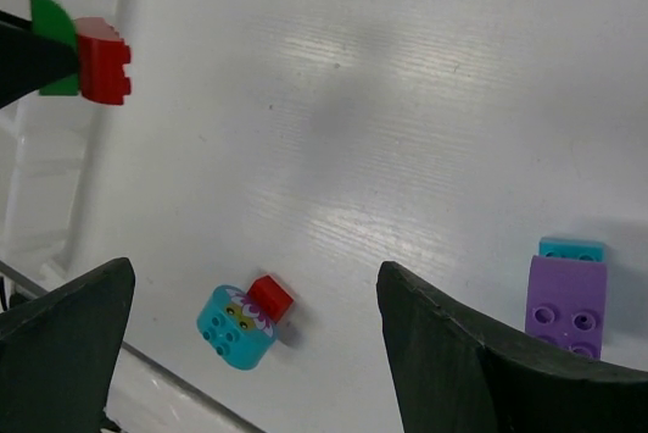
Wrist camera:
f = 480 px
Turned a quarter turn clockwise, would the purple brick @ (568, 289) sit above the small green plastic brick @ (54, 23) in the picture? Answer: no
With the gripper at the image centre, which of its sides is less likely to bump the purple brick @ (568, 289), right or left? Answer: left
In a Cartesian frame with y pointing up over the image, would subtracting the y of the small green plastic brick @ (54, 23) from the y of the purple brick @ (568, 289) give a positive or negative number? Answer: negative
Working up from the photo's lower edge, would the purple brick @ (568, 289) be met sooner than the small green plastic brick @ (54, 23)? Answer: yes
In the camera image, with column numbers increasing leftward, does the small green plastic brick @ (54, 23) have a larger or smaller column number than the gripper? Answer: larger
